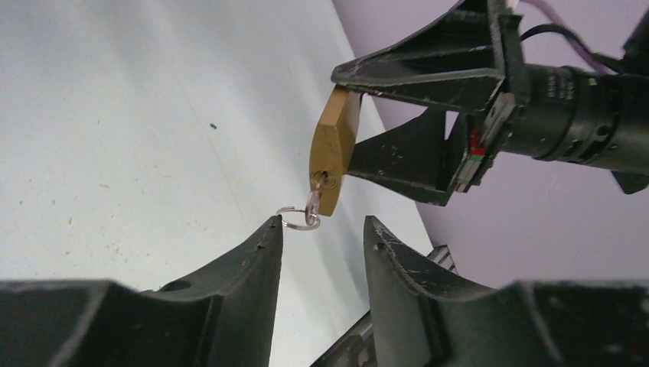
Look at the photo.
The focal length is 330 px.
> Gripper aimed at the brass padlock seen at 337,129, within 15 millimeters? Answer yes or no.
no
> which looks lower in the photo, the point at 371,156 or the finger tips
the finger tips
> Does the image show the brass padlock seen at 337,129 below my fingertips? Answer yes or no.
no
